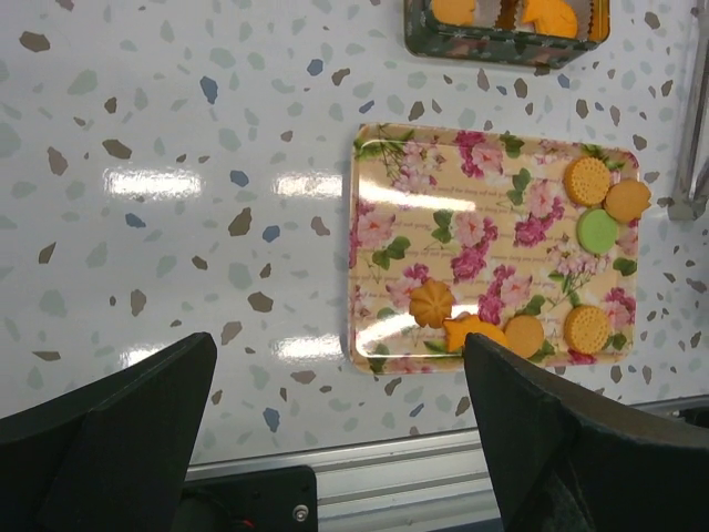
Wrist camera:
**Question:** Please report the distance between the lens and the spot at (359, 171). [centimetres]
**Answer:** The spot at (359, 171) sits about 37.1 cm away.

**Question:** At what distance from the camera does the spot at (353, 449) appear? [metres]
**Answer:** The camera is 0.379 m from the spot at (353, 449).

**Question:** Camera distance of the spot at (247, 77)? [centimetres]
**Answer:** The spot at (247, 77) sits about 34.9 cm away.

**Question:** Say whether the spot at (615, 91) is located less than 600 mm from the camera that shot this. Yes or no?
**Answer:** Yes

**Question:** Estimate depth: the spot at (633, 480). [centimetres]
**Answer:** About 6.0 cm from the camera.

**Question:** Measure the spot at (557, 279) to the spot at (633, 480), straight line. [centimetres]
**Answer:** Just about 39.2 cm.

